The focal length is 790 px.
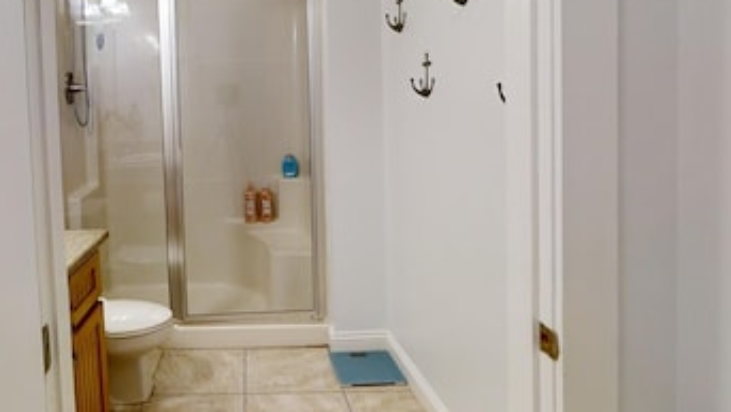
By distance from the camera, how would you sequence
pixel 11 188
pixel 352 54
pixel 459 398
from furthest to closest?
1. pixel 352 54
2. pixel 459 398
3. pixel 11 188

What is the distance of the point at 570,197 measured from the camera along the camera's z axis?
1139 millimetres

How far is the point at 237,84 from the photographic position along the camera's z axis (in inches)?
180

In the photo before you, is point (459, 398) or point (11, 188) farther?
point (459, 398)

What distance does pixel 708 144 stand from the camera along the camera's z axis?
3.72ft

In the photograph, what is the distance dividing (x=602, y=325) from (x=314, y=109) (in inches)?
134

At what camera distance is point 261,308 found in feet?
14.8

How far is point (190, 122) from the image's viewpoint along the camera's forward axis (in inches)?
178

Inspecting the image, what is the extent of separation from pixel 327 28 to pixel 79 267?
205cm

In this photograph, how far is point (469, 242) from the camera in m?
2.68

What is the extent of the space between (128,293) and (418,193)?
6.76 ft

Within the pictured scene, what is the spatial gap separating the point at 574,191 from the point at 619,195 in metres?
0.06

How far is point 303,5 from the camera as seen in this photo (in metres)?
4.44

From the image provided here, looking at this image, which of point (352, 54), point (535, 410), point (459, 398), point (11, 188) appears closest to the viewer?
point (11, 188)

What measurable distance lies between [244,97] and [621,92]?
3.62m

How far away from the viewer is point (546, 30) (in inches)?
45.1

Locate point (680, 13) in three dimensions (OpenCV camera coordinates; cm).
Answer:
(41, -25, 115)

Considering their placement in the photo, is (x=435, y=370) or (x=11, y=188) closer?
(x=11, y=188)

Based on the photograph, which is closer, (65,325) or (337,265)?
(65,325)

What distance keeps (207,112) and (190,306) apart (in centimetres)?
113

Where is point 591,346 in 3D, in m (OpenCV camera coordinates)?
(0.31, 0.20, 1.16)

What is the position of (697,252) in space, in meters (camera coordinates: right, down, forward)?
(0.44, 0.07, 1.15)

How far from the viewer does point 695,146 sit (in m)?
1.15
